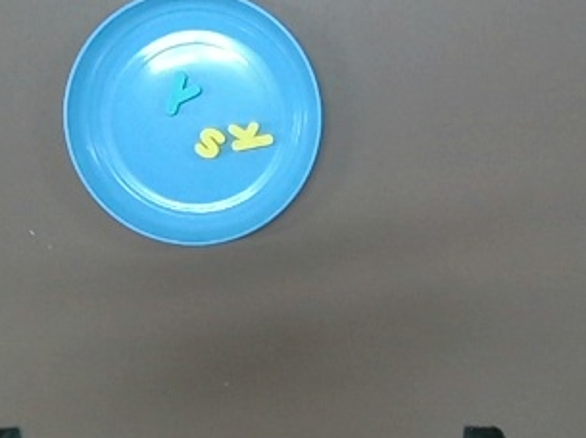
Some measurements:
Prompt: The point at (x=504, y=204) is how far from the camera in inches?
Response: 23.9

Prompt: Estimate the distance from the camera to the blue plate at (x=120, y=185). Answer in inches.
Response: 23.1

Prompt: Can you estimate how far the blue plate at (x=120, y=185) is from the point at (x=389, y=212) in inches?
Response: 8.5

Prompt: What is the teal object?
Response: A letter Y

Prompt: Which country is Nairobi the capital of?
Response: Kenya

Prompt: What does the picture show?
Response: A round blue plate with three small letter shapes on it sits on a plain brownish-grey surface.

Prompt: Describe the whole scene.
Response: A shiny blue plate holding a teal letter and two yellow letters lies near the top left of a plain brownish-grey surface. The rest of the surface is mostly bare, with soft shadows across it. Dark tips, likely the gripper's, show at the bottom edge.

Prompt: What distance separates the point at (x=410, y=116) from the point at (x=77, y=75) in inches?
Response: 10.3

